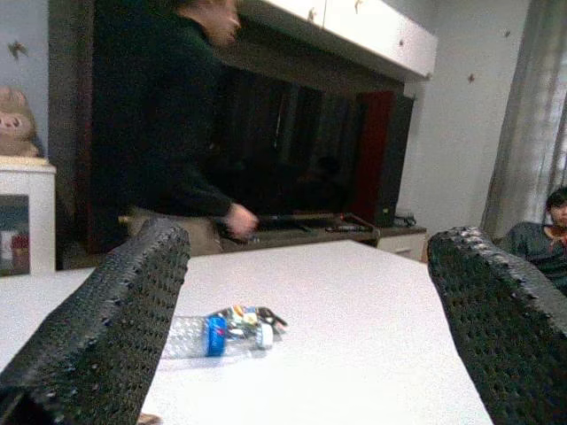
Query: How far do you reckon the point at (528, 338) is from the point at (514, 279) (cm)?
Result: 1 centimeter
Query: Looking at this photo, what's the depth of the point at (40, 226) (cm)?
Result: 99 centimeters
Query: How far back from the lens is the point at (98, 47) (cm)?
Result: 103 centimeters
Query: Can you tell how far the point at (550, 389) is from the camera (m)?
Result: 0.06 meters
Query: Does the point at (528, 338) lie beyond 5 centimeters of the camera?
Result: yes
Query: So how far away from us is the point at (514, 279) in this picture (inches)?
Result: 3 inches
